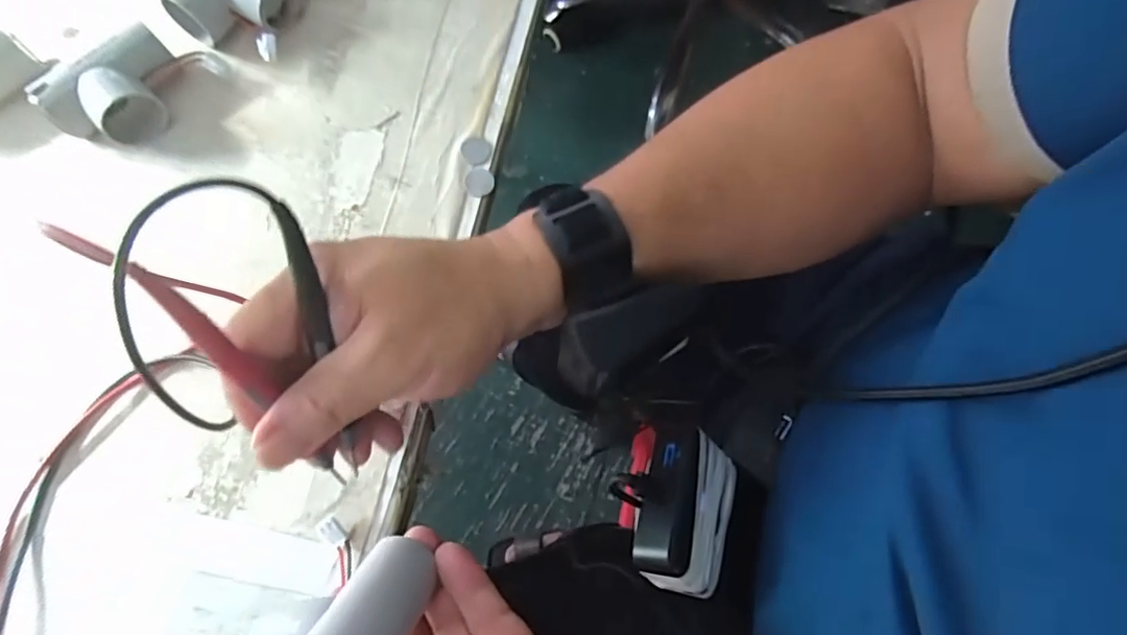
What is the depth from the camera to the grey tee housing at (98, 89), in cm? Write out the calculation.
Opposite edges: (49, 121), (171, 55)
Actual size parallel to the image plane ≈ 8.2 cm
Size in pixels = √((171 - 49)² + (121 - 55)²) = 139 px
Focal length ≈ 620 px
Distance from the camera = focal length · actual size / size in pixels = 620 · 8.2 / 139 = 36.6 cm
